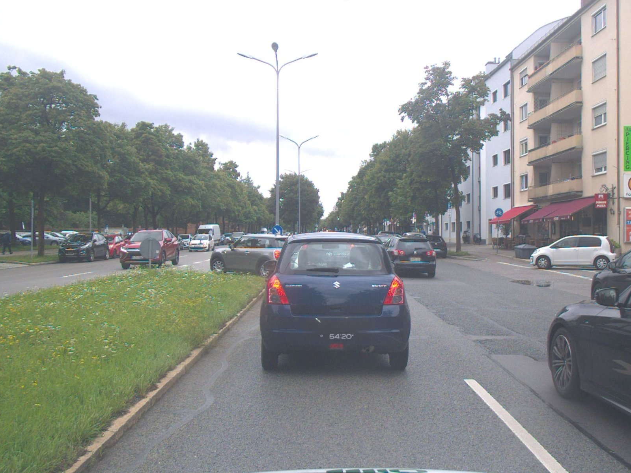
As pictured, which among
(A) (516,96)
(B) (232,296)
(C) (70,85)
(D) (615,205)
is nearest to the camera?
(B) (232,296)

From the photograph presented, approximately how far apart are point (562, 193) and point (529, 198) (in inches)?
313

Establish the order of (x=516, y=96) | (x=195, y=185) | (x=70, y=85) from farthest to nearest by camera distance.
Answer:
(x=195, y=185)
(x=516, y=96)
(x=70, y=85)

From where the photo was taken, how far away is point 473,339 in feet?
30.0

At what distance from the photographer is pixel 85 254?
37170mm

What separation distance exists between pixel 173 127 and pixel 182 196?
6883 millimetres

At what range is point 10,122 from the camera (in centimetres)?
3809

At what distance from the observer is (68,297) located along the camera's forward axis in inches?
475

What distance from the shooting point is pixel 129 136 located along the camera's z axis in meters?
49.2

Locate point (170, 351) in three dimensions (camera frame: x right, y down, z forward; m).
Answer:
(-1.55, 1.17, 6.91)

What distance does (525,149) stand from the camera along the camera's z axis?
51.8 meters

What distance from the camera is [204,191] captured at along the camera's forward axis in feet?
261

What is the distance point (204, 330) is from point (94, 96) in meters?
35.5

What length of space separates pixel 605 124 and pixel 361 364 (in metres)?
34.8

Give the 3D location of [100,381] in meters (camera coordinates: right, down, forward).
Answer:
(-1.76, 1.13, 5.31)

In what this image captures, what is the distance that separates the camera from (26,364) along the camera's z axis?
6.26m

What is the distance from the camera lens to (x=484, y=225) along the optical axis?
64.8 m

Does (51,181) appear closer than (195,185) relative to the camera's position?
Yes

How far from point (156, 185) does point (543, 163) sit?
32.2 meters

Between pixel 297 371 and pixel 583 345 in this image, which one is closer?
pixel 583 345

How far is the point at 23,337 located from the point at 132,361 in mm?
2353

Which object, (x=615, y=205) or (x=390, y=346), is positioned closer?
(x=390, y=346)

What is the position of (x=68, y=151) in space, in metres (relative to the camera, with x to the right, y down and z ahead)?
(-14.78, -4.82, 38.79)
